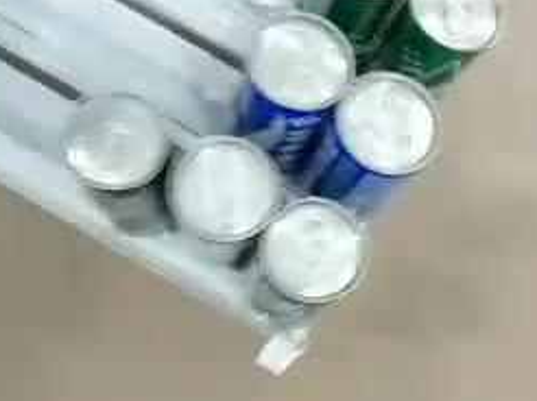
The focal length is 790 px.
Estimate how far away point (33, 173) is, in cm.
47.9
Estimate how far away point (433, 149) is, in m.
0.374
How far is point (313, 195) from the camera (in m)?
0.466
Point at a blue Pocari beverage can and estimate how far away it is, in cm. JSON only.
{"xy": [297, 79], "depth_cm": 36.8}
